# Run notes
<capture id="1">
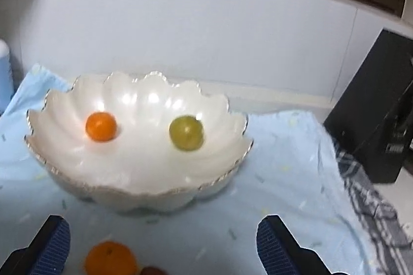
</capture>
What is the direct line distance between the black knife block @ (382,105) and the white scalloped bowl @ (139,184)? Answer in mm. 365
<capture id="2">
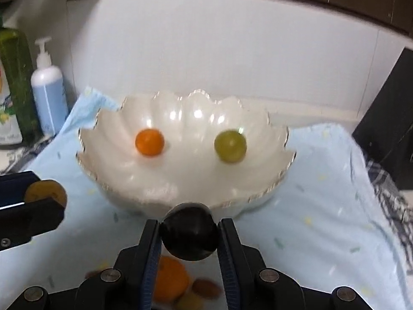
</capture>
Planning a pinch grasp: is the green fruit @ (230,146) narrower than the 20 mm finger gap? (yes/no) no
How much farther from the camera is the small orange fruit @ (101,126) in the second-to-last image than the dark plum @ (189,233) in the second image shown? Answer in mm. 305
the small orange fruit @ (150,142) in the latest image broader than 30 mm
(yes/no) yes
